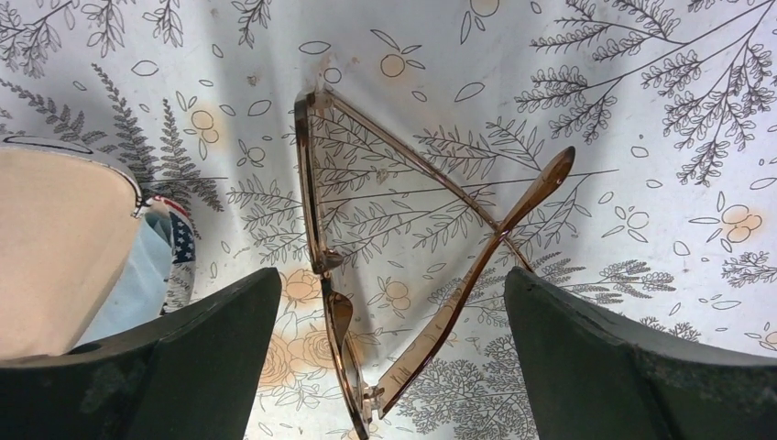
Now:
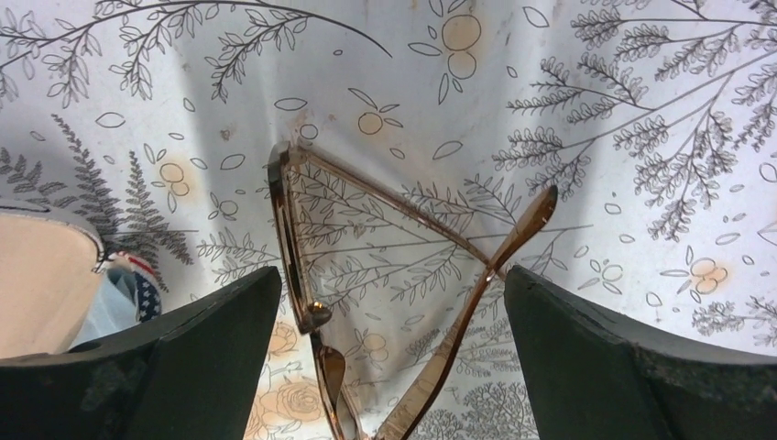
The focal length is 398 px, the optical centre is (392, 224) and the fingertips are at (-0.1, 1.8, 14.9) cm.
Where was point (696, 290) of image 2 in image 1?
[727, 238]
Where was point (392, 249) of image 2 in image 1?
[414, 195]
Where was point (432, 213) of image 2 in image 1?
[454, 158]
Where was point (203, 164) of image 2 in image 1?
[232, 111]
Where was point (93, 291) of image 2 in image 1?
[132, 235]
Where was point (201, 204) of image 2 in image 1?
[230, 151]
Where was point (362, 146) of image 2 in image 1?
[384, 89]
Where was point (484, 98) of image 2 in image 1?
[507, 36]
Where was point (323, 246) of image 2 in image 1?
[347, 192]
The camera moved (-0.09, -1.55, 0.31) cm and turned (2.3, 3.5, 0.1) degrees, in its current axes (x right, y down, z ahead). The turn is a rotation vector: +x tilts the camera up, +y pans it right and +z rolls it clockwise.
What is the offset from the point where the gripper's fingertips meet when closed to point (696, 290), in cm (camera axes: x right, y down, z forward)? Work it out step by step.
Same point in image 1: (727, 238)
Lens distortion: small
Without the rotation = (727, 238) rotated by (-2.3, -3.5, -0.1) degrees = (688, 252)
Shift in y = 252 − 290 = -38 px
Pixels from centre = 252 − 224 = 28 px
Depth = (focal length × move down − pixels from centre × move ahead) ÷ shift = (398 × (-1.55) − 28 × 0.31) ÷ (-38) = (-616.9 − 8.68) ÷ (-38) = -625.58 ÷ (-38) = 16.5 cm
Right of the camera ≈ 12.8 cm
Down from the camera ≈ 2.8 cm
From the fingertips = (right, down, depth) − fingertips = (12.8, 2.8, 16.5) − (-0.1, 1.8, 14.9) = (12.9, 1.0, 1.6) cm
Between the fingers? no
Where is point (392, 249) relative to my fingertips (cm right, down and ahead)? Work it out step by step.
Same point in image 1: (414, 195)
Lens distortion: small
Without the rotation = (414, 195) rotated by (-2.3, -3.5, -0.1) degrees = (390, 211)
Shift in y = 211 − 249 = -38 px
Pixels from centre = 211 − 224 = -13 px
Depth = (focal length × move down − pixels from centre × move ahead) ÷ shift = (398 × (-1.55) − (-13) × 0.31) ÷ (-38) = (-616.9 − (-4.03)) ÷ (-38) = -612.87 ÷ (-38) = 16.1 cm
Right of the camera = (x − centre x) × depth ÷ focal length = (392 − 392) × 16.1 ÷ 398 = 0.0 cm
Down from the camera = (y − centre y) × depth ÷ focal length = (249 − 224) × 16.1 ÷ 398 = 1.0 cm
From the fingertips = (right, down, depth) − fingertips = (0.0, 1.0, 16.1) − (-0.1, 1.8, 14.9) = (0.1, -0.8, 1.2) cm
Between the fingers? maybe
